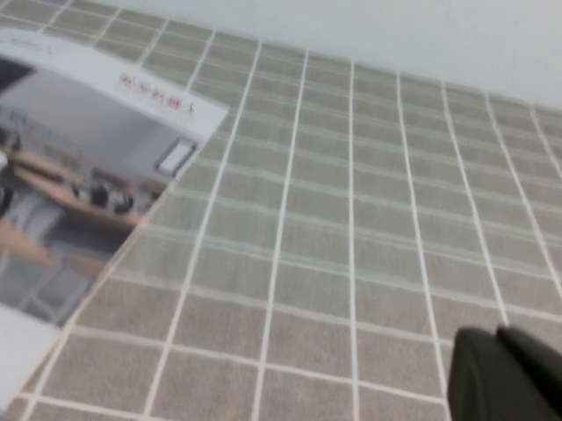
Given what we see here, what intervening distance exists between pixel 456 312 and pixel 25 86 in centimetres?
33.8

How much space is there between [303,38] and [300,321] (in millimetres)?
354

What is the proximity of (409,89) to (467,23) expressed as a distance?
0.082m

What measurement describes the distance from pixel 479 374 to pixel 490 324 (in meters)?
0.254

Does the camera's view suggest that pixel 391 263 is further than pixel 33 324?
Yes

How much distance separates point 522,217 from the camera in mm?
423

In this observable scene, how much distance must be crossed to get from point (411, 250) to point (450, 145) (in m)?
0.162

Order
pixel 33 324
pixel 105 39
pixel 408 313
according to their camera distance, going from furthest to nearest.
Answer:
pixel 105 39
pixel 408 313
pixel 33 324

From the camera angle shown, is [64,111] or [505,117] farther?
[505,117]

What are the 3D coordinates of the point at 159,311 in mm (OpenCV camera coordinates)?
(-63, 47, 281)

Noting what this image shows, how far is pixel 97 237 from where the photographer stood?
0.308 m

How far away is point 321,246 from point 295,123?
5.78 inches

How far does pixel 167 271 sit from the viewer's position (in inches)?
11.91

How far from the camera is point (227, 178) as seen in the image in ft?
1.237

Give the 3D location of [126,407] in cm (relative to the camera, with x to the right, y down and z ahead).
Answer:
(-6.8, 8.3, 24.0)

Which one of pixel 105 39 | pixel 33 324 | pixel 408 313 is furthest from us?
pixel 105 39

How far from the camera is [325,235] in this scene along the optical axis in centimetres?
35.5

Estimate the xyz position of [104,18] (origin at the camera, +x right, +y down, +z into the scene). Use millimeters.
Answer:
(-168, -194, 514)

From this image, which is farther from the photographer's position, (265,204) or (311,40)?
(311,40)

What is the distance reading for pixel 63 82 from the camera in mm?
410

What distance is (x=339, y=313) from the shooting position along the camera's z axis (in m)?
0.308

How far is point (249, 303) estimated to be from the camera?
0.298m

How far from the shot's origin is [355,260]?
0.344m
